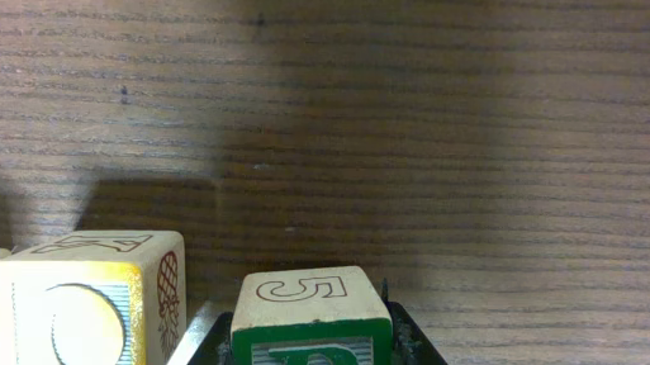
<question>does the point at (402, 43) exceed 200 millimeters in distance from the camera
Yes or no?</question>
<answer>No.</answer>
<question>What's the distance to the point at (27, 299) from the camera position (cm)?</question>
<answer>7.4</answer>
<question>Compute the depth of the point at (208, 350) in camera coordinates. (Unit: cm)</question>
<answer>7.0</answer>
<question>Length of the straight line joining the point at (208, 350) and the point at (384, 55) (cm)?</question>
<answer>7.9</answer>
